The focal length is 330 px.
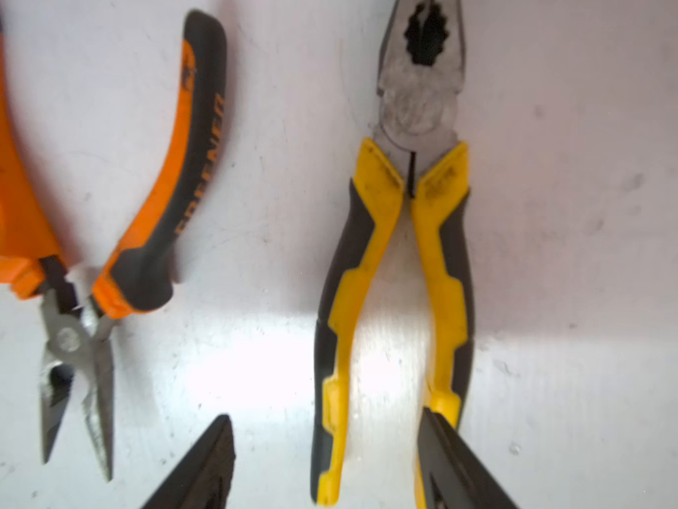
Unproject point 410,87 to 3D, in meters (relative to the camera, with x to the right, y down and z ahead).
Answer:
(0.019, -0.041, 0.087)

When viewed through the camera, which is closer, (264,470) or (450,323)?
(450,323)

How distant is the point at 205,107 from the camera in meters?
0.098

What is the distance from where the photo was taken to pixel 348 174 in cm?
11.0

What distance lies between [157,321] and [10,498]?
0.418 feet

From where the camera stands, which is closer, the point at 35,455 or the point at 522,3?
the point at 522,3

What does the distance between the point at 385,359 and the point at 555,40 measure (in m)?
0.109

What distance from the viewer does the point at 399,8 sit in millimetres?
83

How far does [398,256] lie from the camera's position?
11.6 centimetres

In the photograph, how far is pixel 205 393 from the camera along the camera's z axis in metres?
0.137

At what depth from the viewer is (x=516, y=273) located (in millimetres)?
113

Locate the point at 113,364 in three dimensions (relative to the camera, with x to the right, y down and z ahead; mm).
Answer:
(-93, 42, 137)

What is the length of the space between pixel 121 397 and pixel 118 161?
9.1 centimetres

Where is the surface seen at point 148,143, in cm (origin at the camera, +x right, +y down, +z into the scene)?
(-6.6, -3.6, 11.4)

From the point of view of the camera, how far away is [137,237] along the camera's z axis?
0.105 meters

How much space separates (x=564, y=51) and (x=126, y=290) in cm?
15.0

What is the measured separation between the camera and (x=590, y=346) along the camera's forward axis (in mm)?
116

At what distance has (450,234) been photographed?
0.095m

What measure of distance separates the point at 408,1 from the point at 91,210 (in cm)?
12.5

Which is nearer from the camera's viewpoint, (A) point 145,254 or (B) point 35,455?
(A) point 145,254

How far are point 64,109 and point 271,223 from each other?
82 millimetres

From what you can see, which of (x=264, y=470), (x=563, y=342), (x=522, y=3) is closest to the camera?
(x=522, y=3)

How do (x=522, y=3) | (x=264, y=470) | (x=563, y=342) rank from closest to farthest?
(x=522, y=3), (x=563, y=342), (x=264, y=470)
